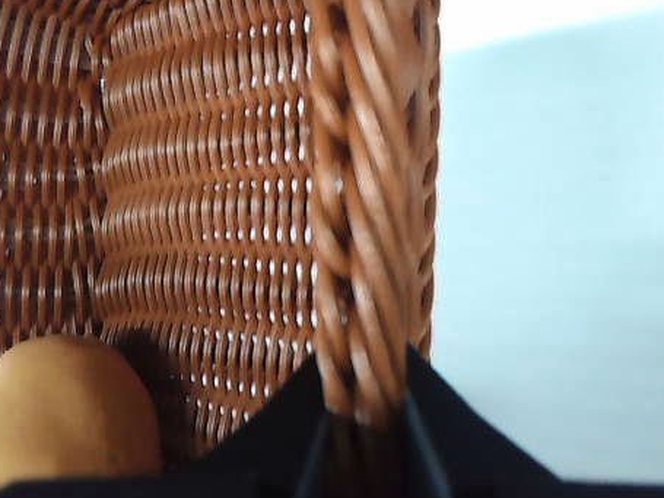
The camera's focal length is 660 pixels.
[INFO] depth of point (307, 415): 9.8 cm.
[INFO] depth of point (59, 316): 24.3 cm.
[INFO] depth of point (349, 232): 10.4 cm.
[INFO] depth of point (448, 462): 8.5 cm.
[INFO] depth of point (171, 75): 22.1 cm.
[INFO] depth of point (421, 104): 11.9 cm.
